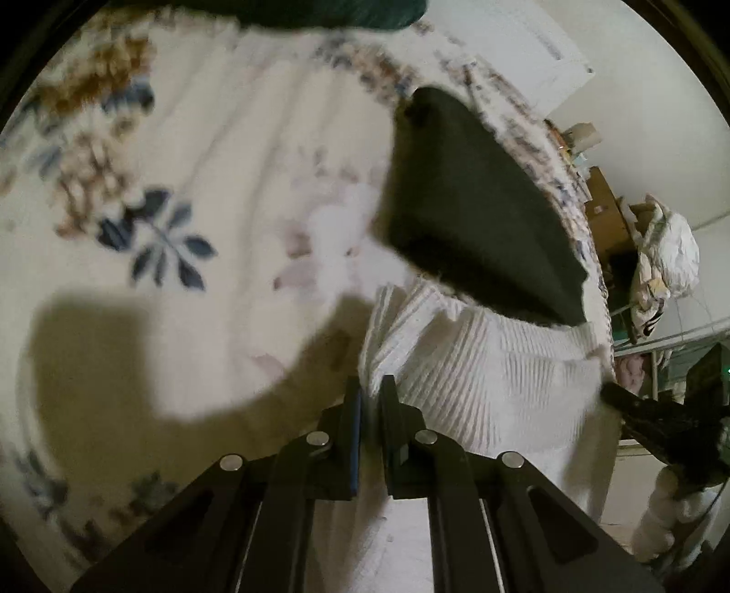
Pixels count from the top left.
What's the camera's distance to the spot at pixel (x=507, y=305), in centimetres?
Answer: 23.5 centimetres.
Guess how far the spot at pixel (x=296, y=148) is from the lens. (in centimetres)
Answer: 18.0 centimetres.
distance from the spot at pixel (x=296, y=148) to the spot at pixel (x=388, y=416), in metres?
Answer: 0.190 metres.
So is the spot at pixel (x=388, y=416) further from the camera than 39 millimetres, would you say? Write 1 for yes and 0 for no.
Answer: 1
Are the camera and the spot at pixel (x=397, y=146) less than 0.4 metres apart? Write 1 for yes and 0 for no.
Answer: 1
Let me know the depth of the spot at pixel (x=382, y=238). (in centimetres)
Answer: 19.8 centimetres.
